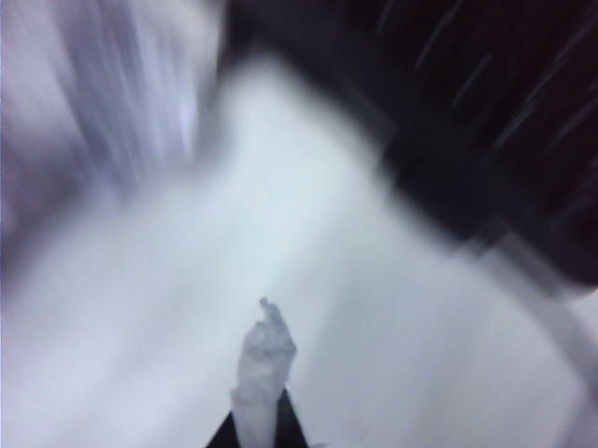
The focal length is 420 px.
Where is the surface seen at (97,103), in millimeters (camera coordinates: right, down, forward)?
(-71, -41, 147)

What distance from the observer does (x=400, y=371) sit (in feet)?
0.557

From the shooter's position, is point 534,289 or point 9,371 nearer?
point 9,371

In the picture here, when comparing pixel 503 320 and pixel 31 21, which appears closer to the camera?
pixel 31 21

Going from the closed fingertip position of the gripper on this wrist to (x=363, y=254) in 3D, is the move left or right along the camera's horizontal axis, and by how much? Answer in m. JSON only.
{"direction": "right", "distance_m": 0.032}

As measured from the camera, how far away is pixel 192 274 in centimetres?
15.5

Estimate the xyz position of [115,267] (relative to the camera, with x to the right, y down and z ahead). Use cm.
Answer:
(-6.6, 1.6, 14.9)

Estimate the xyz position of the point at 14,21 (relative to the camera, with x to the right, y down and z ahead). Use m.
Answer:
(-0.097, -0.067, 0.141)

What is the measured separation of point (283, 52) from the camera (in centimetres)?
15.3

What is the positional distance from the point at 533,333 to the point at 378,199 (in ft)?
0.293

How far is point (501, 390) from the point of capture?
17.8 cm

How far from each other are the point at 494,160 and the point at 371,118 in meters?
0.048

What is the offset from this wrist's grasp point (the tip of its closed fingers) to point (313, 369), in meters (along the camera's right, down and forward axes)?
(0.012, 0.019, 0.067)

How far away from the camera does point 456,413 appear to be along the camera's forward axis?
0.570 ft

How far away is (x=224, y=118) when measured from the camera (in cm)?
15.6

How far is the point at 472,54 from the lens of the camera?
0.151 meters

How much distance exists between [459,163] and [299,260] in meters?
0.070

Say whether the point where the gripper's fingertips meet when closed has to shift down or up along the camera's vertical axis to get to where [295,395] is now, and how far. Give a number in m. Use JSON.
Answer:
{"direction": "down", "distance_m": 0.028}

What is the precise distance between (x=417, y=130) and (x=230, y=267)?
0.085 metres

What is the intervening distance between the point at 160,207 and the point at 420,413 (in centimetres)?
12.9

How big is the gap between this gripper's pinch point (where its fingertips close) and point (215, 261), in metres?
0.069

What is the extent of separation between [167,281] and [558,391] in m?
0.169

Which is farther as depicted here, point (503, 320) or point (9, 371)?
point (503, 320)

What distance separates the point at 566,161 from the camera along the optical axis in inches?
6.35

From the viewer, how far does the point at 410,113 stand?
15.3cm
